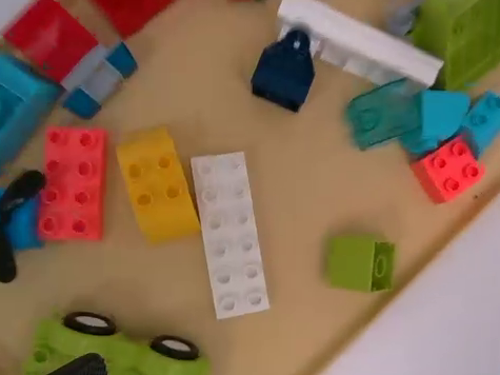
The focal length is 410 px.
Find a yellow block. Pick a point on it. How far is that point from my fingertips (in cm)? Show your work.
Where the fingertips would meet: pixel (306, 374), depth ≈ 9.5 cm
Yellow block: pixel (150, 162), depth ≈ 23.7 cm
Ahead = object depth - fingertip depth = 23.7 - 9.5 = 14.2 cm
Right of the fingertips ≈ -9.0 cm
Down from the fingertips ≈ -7.1 cm
Distance = √(ahead² + right² + down²) = √(14.2² + (-9.0)² + (-7.1)²) = 18.2 cm
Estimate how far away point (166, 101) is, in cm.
26.2
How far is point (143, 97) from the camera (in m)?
0.26
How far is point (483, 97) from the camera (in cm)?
26.5
